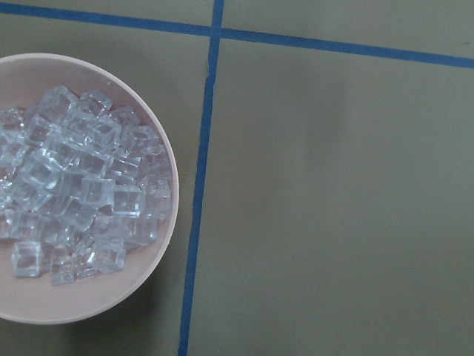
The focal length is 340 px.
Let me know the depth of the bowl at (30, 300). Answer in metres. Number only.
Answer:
0.284
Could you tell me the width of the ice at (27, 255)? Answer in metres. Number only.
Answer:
0.026
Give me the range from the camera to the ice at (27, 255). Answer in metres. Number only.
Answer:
0.306
